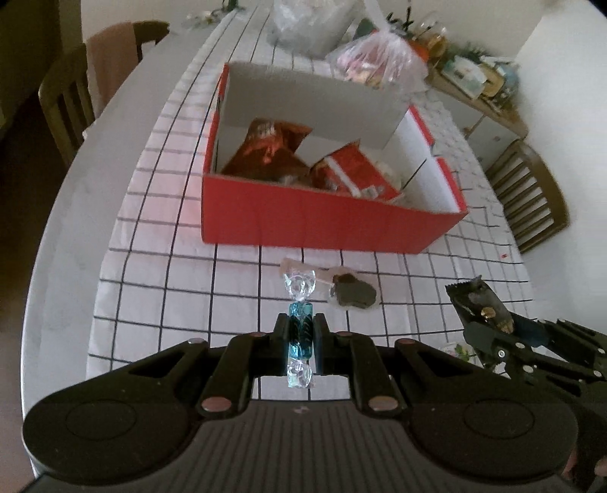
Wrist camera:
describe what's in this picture A black gripper is over a table with a checked cloth, with a shiny blue twist-wrapped candy at its jaws, an open red box with packets inside behind it, and wooden chairs around the table.
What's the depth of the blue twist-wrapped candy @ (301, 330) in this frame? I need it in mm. 125 millimetres
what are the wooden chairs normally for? sitting on
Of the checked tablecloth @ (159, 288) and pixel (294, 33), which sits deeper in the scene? pixel (294, 33)
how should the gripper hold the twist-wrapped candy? Close gently around the middle of the candy so the wrapper doesn't tear.
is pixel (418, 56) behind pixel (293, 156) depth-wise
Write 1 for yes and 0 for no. 1
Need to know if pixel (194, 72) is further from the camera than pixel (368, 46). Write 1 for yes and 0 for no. 0
